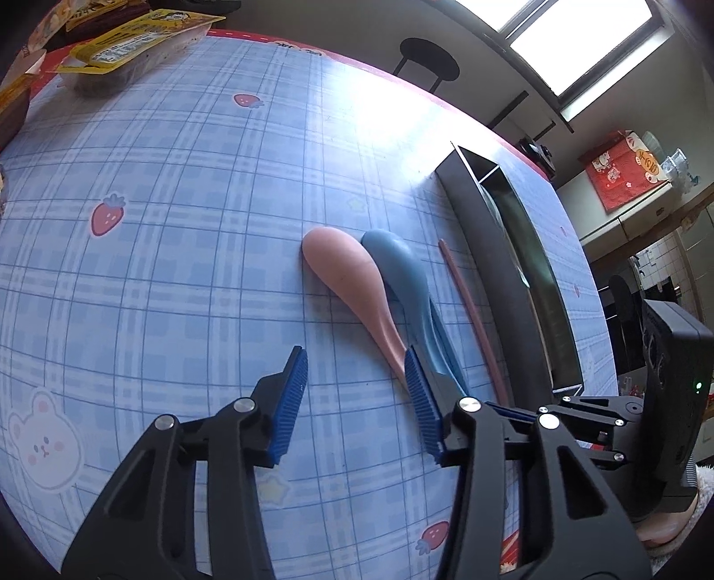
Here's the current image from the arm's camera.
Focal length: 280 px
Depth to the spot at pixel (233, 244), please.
14.4 cm
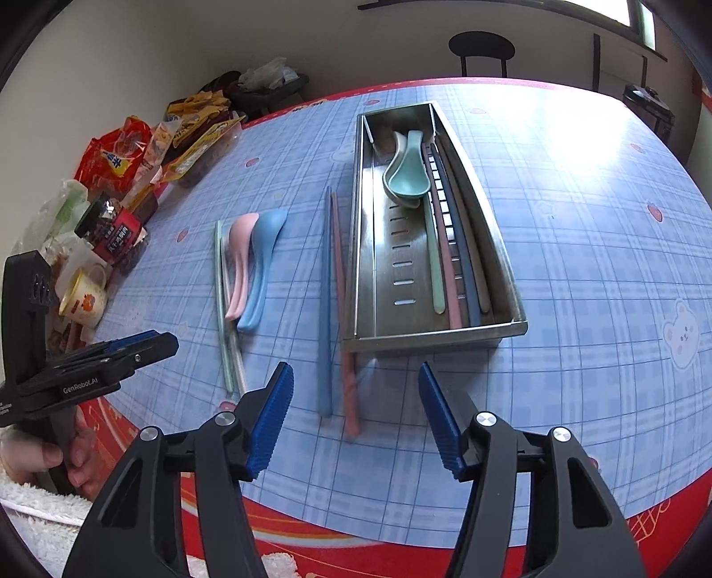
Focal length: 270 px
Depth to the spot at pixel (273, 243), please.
24.8 cm
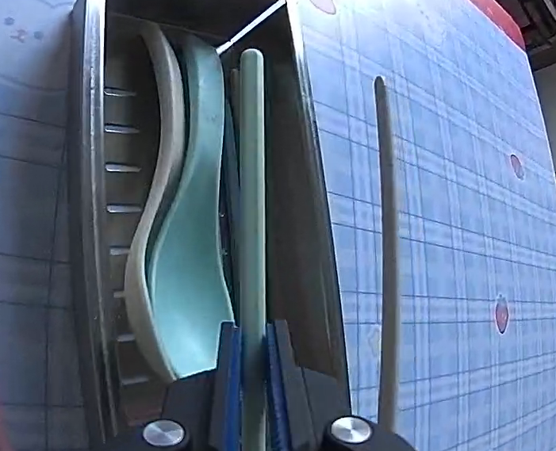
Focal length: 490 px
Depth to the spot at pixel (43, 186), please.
15.9 cm
